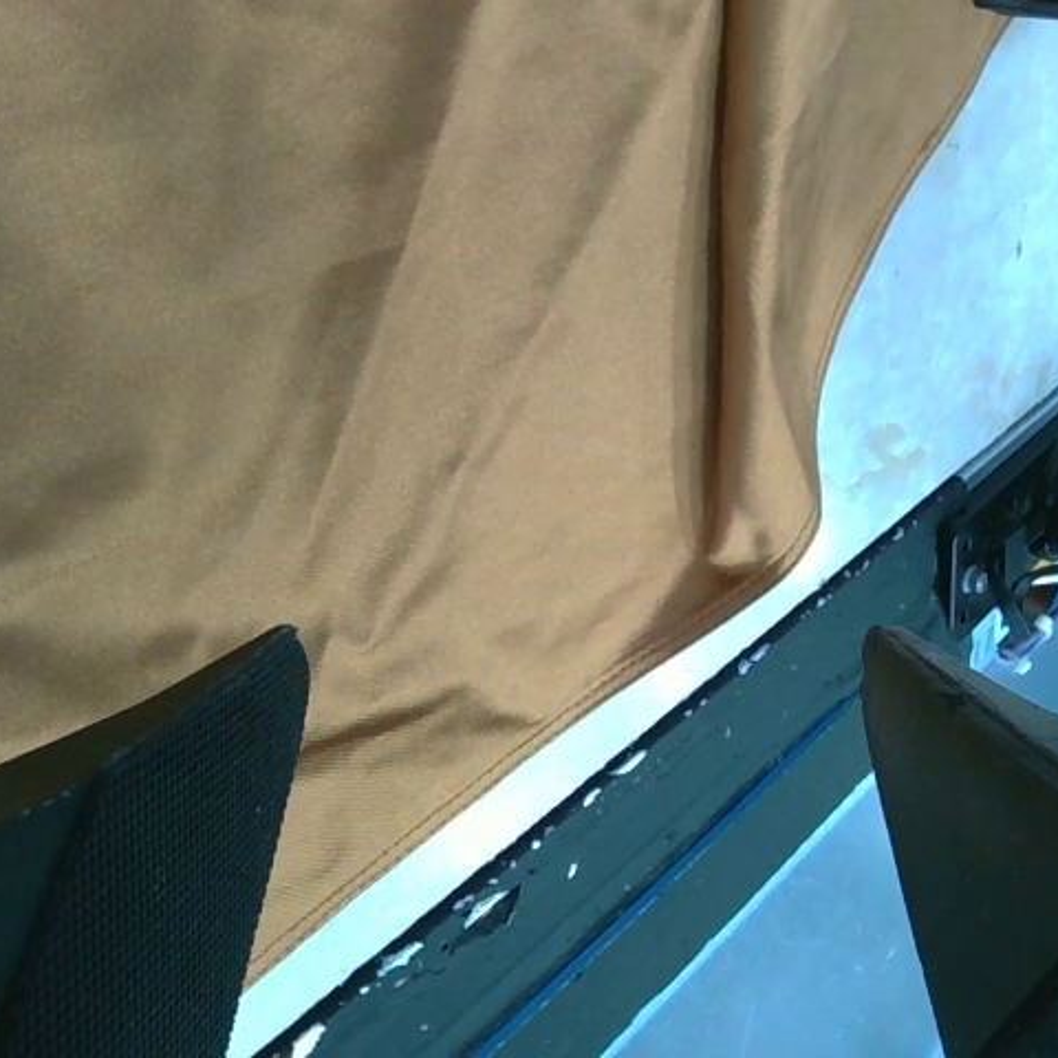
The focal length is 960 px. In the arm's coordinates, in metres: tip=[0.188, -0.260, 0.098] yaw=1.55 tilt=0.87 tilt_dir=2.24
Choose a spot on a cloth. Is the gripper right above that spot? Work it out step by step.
Cloth: at (201, 320)
Spot straight below the gripper: (321, 515)
Gap right in the picture ≈ -0.021 m
Gap up in the picture ≈ 0.045 m
Picture right, in the arm's axes = (cos(yaw), sin(yaw)) = (cos(1.55), sin(1.55)) = (0.021, 1.000)
Picture up, in the arm's axes = (-sin(yaw), cos(yaw)) = (-1.000, 0.021)
Move = gap right · picture right + gap up · picture up = -0.021 · (0.021, 1.000) + 0.045 · (-1.000, 0.021) = (-0.045, -0.020) m
Target = tip + move = (0.188, -0.260) + (-0.045, -0.020) = (0.143, -0.280) m
Length of the move = √((-0.045)² + (-0.020)²) = 0.049 m
Lined up (within 0.02 m)? 0.049 ≥ 0.02, so no
